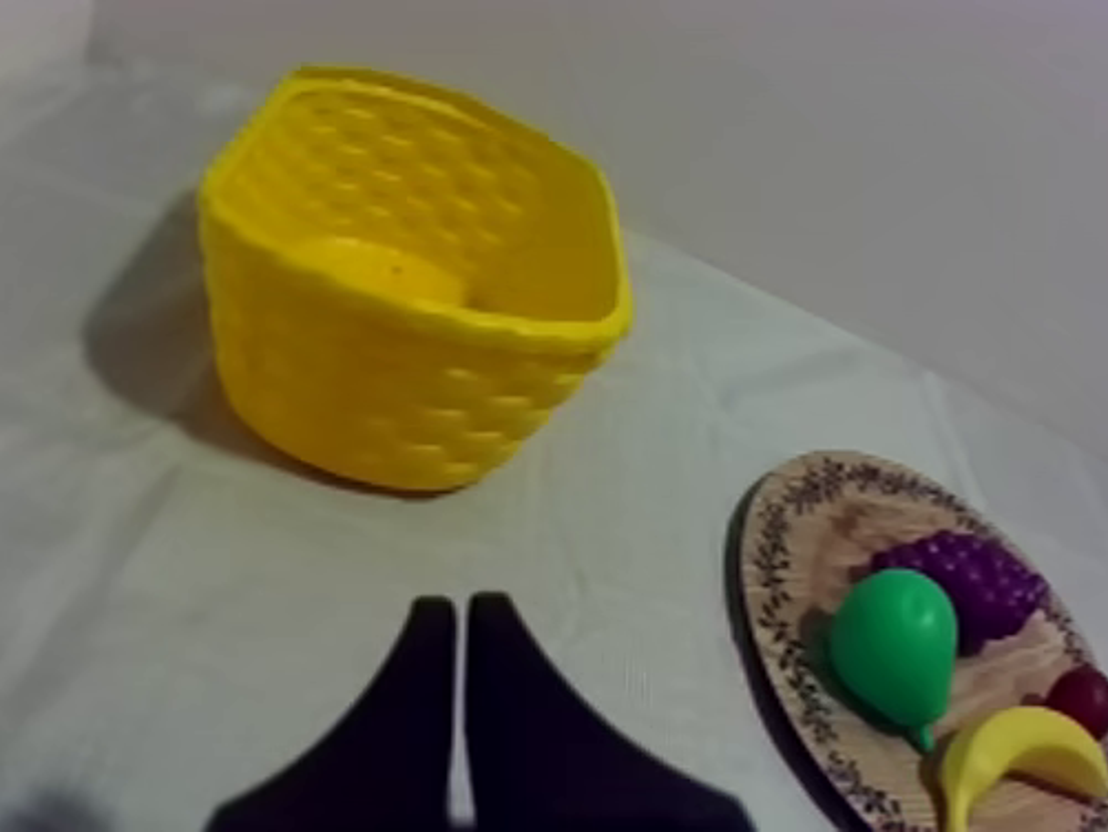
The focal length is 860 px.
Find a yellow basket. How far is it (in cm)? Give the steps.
Position in the image: (377, 352)
Edge pixels: (202, 187), (582, 377)
Span in the image = sqrt((582 - 202)^2 + (377 - 187)^2) = 425 px
Actual span: about 17.3 cm
Depth = focal length * actual span / span in the image = 860 * 17.3 / 425 = 35.0 cm
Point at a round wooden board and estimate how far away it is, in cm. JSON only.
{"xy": [841, 503], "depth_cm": 48.7}
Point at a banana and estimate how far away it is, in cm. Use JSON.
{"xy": [1027, 740], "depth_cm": 34.5}
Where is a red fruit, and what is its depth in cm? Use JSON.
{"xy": [1084, 698], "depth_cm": 37.1}
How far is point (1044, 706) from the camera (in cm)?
39.1
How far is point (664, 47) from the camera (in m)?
0.627
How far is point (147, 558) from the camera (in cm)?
32.9
